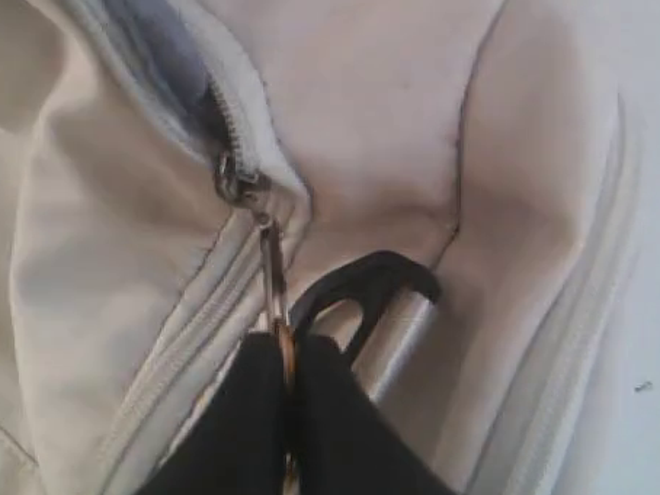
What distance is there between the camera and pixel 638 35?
0.310m

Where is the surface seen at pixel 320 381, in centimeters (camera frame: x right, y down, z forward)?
(-0.1, 1.8, 9.9)

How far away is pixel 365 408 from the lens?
94 mm

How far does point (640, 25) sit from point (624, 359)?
140 mm

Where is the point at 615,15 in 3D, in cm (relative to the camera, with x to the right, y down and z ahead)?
(12.1, -9.9, 31.1)

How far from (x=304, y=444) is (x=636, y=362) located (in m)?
0.248

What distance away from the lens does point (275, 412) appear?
0.306ft

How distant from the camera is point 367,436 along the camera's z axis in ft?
0.284

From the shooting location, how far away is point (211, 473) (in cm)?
7.7

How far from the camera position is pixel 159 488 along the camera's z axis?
0.242 ft

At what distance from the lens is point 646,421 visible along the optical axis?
0.306 m

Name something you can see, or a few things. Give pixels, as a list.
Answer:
- slider (239,183)
- black D-ring (362,283)

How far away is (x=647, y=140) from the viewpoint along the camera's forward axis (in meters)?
0.309
